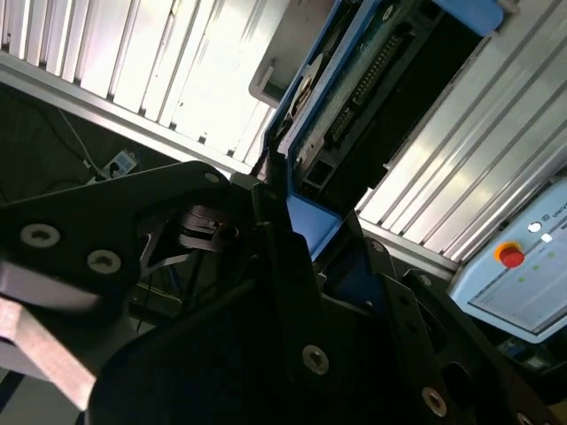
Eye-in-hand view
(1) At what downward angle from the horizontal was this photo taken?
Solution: 59°
